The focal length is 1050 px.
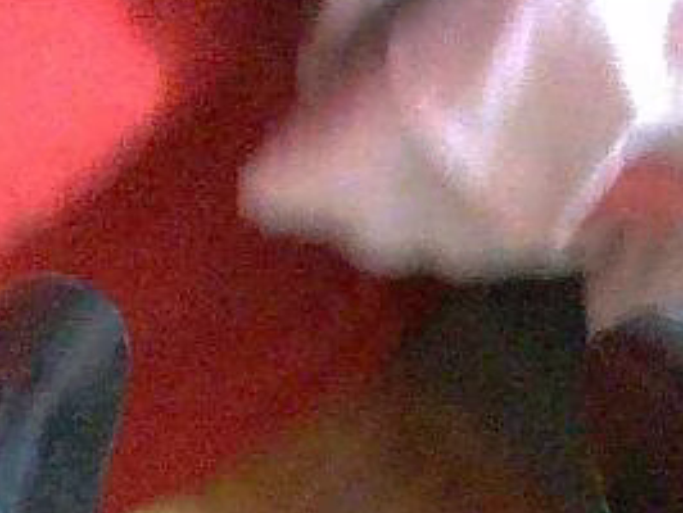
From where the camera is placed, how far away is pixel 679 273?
31.1 cm

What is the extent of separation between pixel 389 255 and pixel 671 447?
21.1 cm

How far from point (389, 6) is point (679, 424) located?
17.1 cm

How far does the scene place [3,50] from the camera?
0.208 m

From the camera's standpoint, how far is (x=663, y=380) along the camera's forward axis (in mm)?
91

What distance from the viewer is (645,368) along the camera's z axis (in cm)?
9.4

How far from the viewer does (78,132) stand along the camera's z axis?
0.772ft

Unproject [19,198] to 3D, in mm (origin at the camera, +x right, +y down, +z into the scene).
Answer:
(-75, -13, 239)

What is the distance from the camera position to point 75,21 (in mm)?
217

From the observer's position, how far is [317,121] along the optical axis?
262mm

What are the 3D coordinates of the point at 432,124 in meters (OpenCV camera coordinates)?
(0.021, -0.031, 0.245)

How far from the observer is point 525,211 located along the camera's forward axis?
265 millimetres

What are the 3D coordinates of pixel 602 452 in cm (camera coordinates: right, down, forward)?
(2.6, 1.9, 10.4)

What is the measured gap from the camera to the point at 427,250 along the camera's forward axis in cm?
29.3

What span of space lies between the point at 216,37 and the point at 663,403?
18.4cm
